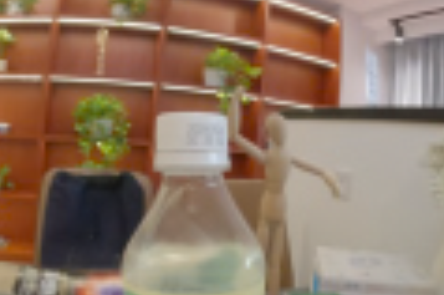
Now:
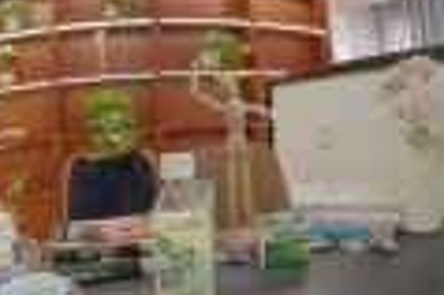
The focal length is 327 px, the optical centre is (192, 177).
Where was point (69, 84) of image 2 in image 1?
[62, 81]
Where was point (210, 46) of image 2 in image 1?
[217, 63]
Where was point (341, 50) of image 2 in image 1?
[350, 87]
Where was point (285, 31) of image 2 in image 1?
[295, 59]
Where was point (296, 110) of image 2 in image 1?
[311, 151]
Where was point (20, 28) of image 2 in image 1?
[21, 13]
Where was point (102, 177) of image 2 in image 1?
[86, 198]
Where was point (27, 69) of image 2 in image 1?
[22, 58]
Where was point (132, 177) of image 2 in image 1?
[121, 203]
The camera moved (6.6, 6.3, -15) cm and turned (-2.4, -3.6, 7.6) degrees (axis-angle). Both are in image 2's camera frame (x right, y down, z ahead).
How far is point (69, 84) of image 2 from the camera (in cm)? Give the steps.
In image 1: (62, 81)
Lens distortion: too large to triangulate
Depth ≈ 234.1 cm
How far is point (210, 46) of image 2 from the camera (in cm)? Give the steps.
In image 1: (217, 63)
Lens distortion: too large to triangulate
Depth ≈ 236.1 cm
